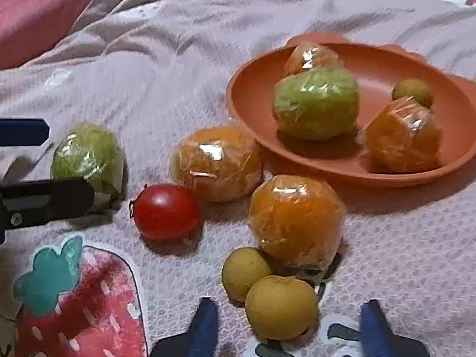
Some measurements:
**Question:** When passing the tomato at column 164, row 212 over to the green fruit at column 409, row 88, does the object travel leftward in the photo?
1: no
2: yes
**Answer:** 1: no

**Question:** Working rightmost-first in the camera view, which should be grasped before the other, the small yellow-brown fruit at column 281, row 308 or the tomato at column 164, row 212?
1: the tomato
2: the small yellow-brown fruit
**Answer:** 2: the small yellow-brown fruit

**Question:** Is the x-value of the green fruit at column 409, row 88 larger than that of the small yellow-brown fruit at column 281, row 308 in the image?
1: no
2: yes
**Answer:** 2: yes

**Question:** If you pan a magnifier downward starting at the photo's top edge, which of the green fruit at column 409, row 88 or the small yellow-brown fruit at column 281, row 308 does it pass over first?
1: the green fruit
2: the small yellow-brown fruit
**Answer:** 1: the green fruit

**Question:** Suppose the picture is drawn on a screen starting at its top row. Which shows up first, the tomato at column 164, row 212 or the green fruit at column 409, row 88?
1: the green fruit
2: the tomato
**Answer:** 1: the green fruit

